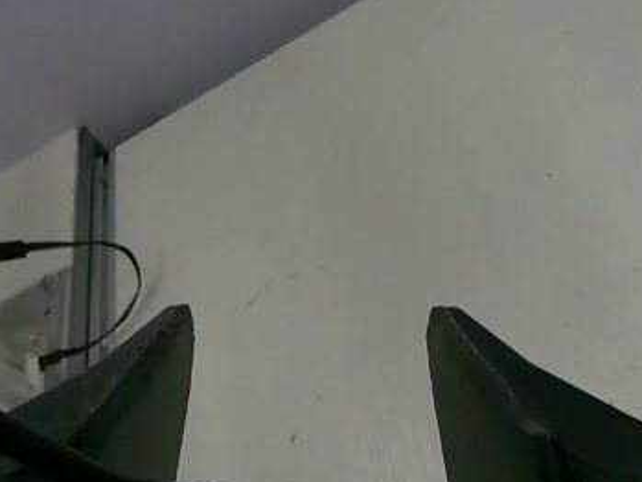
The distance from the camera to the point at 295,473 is 39.9 cm.
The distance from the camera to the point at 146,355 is 11.2 cm.
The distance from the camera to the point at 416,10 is 58.2 cm.
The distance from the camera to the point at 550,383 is 9.9 cm.
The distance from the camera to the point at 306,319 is 45.6 cm.
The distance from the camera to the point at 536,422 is 8.5 cm.
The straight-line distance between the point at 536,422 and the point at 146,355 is 5.9 cm.
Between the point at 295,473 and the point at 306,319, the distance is 9.6 cm.
